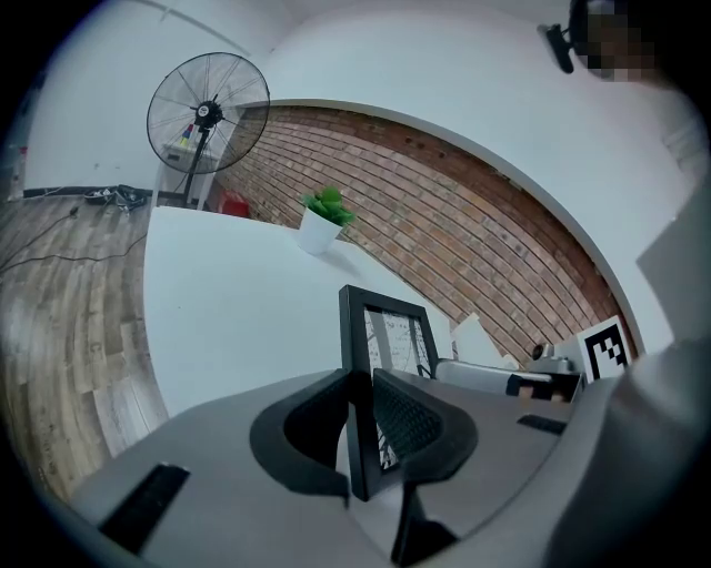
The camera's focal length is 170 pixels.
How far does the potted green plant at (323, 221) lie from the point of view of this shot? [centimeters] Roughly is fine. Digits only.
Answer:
37
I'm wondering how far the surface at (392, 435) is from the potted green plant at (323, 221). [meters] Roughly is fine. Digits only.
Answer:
0.39
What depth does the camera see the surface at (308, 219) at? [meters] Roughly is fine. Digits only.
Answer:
0.37
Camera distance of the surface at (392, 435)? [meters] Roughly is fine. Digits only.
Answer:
0.08
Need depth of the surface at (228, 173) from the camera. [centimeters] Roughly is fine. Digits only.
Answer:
142
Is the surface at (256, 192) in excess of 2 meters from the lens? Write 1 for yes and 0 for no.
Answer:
0
